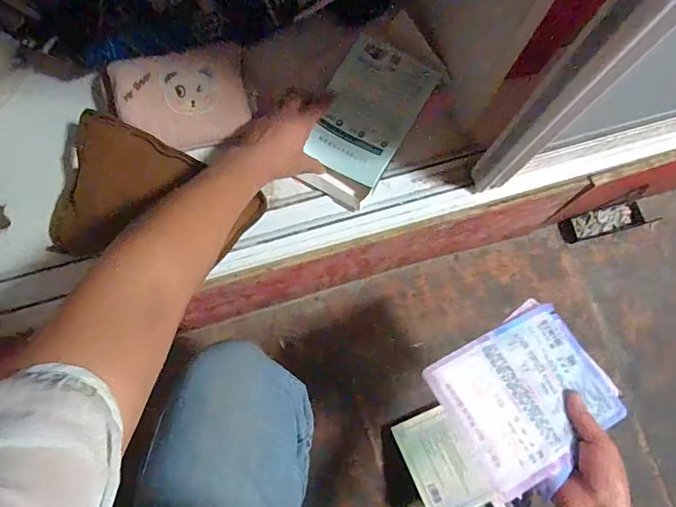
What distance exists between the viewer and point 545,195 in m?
0.585

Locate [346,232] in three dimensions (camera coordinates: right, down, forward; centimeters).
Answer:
(1.1, -2.7, 53.5)

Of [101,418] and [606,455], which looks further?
[606,455]

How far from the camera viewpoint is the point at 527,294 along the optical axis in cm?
75.1

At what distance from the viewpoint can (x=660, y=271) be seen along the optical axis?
0.757 m

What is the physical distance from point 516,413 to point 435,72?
0.408m

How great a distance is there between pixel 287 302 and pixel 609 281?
575 millimetres

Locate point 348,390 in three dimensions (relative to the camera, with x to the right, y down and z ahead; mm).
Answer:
(18, 231, 710)

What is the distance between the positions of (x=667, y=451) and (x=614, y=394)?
38.3cm

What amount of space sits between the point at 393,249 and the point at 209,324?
1.034ft

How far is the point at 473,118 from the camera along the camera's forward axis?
53.9 cm

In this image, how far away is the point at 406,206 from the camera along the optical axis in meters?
0.541

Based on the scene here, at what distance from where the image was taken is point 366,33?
55.5 centimetres

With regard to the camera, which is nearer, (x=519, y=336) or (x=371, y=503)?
(x=519, y=336)

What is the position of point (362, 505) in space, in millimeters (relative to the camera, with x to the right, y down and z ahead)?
(38, 396, 660)

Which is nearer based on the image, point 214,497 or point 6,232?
point 214,497

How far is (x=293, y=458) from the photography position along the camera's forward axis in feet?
1.503

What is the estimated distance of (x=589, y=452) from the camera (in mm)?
389

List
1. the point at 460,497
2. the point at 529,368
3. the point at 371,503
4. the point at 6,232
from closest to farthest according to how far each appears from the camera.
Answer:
1. the point at 529,368
2. the point at 6,232
3. the point at 460,497
4. the point at 371,503

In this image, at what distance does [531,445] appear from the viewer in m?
0.392

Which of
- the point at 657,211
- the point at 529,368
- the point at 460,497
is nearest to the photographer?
the point at 529,368

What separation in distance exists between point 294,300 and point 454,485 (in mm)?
369

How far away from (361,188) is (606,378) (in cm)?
34.1
